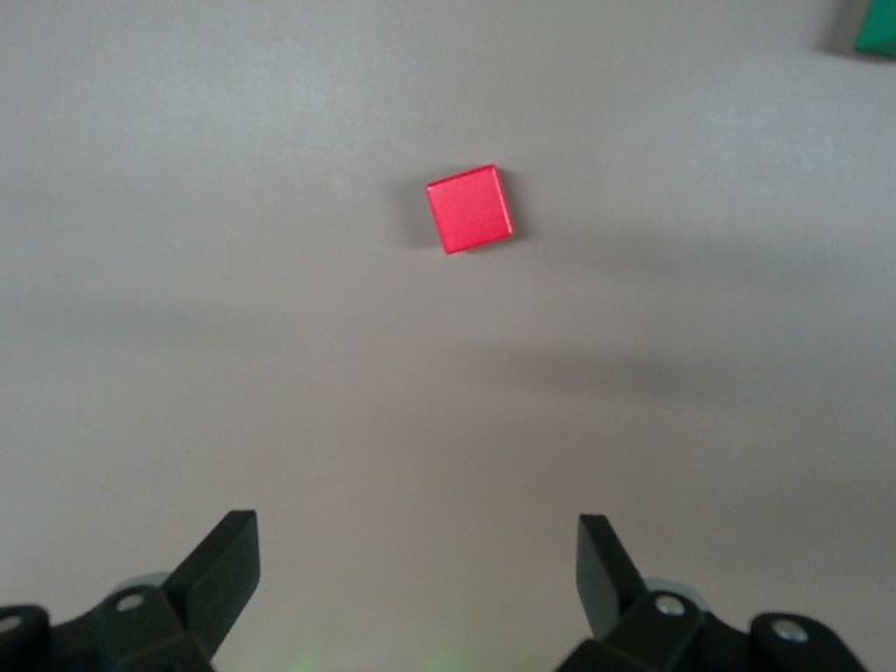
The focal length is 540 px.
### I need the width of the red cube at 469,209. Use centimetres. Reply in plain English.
Something like 5.2 cm.

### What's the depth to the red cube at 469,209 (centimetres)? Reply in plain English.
About 37.1 cm from the camera.

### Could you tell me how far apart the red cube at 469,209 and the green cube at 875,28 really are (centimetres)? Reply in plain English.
That's roughly 29.7 cm.

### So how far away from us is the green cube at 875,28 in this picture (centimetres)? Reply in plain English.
Around 36.2 cm.

